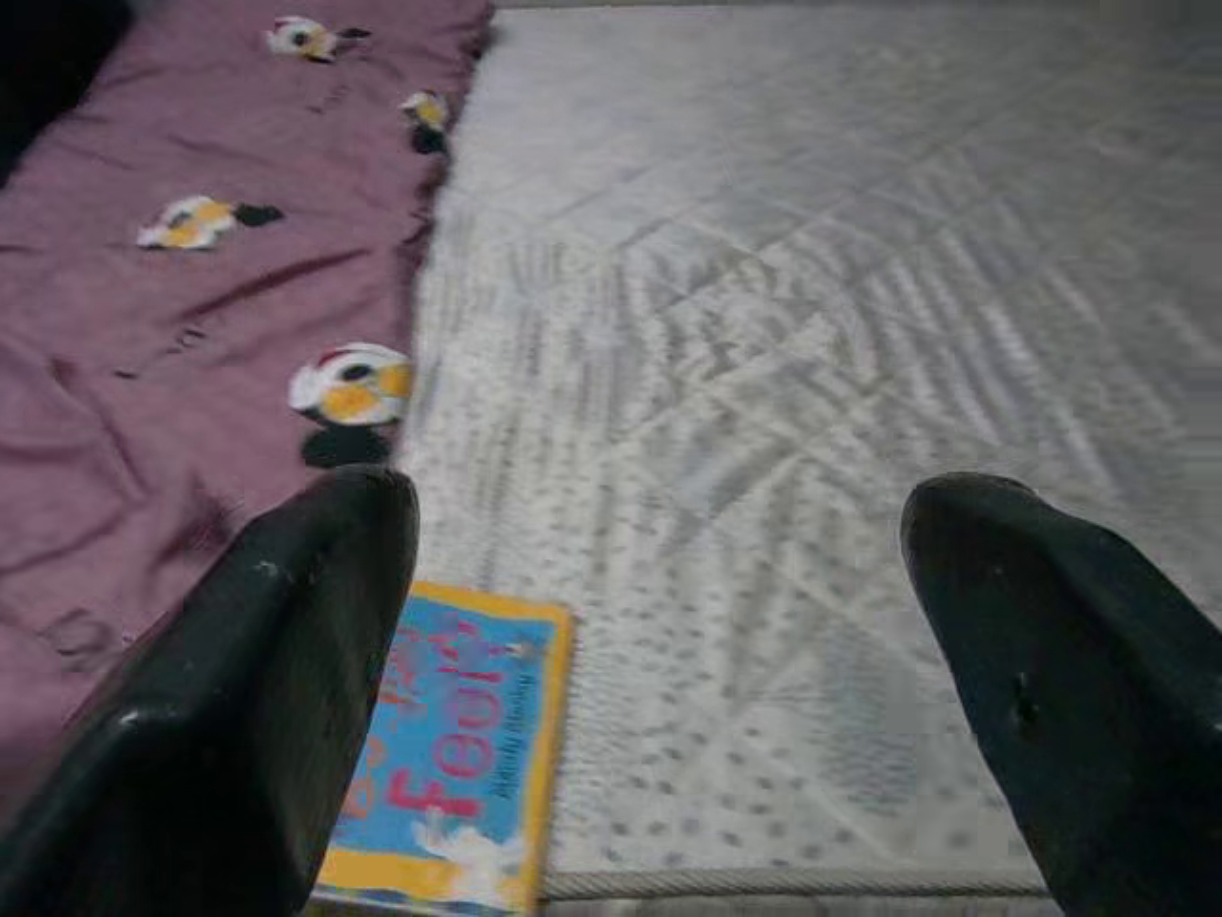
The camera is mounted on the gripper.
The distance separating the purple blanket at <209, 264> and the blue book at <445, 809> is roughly 0.544 m.
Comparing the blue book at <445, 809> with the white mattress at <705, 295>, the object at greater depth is the white mattress.
